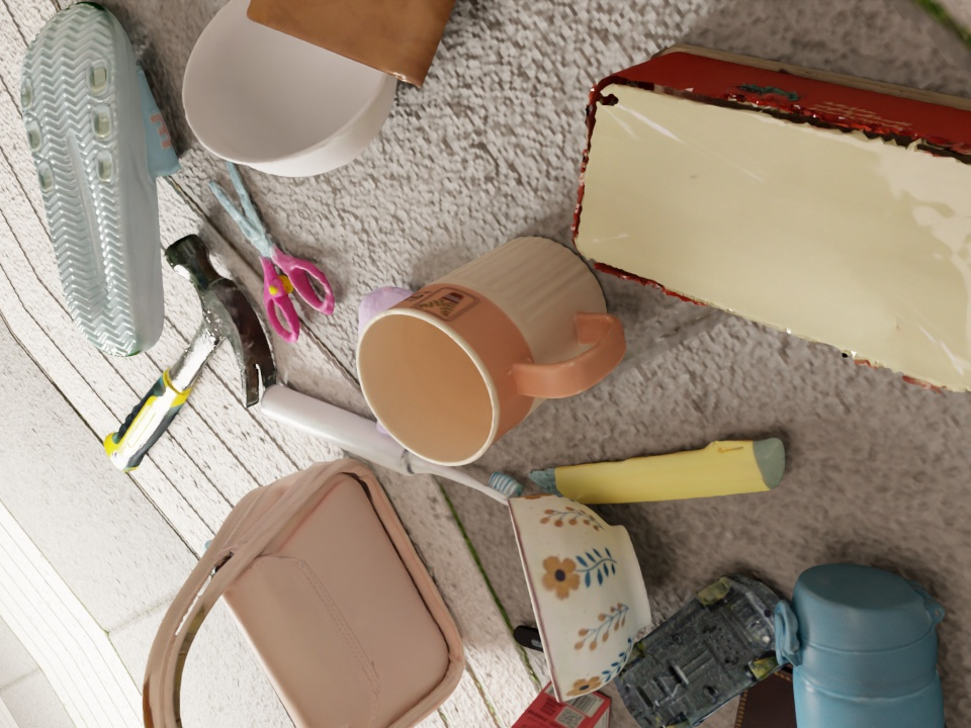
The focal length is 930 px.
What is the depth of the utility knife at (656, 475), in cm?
49.6
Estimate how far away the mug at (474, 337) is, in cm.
45.4
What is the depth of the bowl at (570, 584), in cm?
51.7
